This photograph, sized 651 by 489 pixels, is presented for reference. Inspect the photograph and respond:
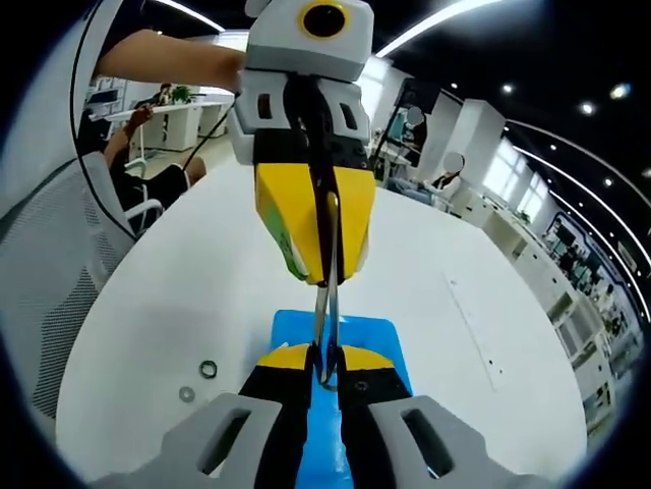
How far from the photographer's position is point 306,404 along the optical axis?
6.1 cm

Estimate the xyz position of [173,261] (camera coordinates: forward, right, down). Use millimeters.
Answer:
(240, -211, 16)

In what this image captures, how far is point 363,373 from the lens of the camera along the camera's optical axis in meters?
0.078

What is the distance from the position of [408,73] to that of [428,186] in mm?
2927

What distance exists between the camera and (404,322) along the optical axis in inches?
11.37

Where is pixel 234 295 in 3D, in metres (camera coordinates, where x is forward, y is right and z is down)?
(0.240, -0.112, 0.056)

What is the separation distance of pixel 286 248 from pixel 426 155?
15.466ft

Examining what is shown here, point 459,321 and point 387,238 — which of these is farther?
point 387,238

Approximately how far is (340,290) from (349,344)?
93mm

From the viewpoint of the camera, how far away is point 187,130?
2.346 metres

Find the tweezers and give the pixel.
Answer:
(326, 306)

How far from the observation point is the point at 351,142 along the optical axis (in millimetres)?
99

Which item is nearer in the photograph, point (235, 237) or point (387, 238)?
point (235, 237)

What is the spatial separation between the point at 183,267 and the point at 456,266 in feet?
1.883

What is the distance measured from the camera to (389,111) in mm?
3393

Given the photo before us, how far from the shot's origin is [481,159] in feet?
10.165

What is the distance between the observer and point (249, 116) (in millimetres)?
84

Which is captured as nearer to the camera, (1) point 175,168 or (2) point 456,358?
(2) point 456,358
